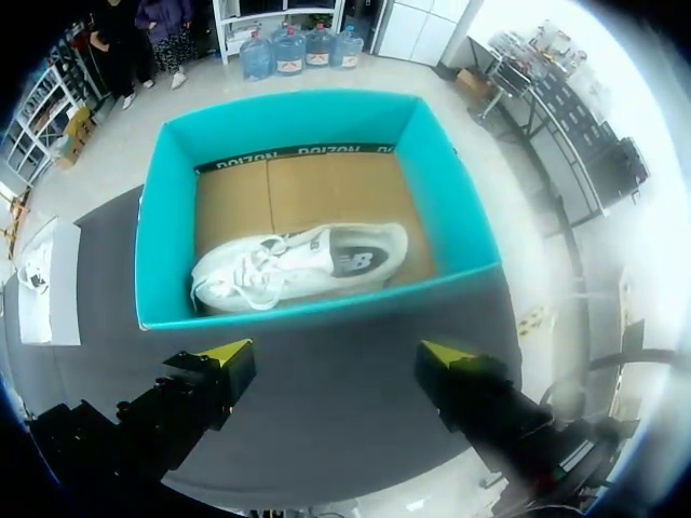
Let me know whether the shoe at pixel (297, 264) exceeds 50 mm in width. yes
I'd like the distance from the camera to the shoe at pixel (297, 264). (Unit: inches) approximately 9.5 in
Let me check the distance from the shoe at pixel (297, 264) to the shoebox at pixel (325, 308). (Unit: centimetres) approximately 7.3 cm
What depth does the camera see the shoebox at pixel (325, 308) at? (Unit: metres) approximately 0.187 m
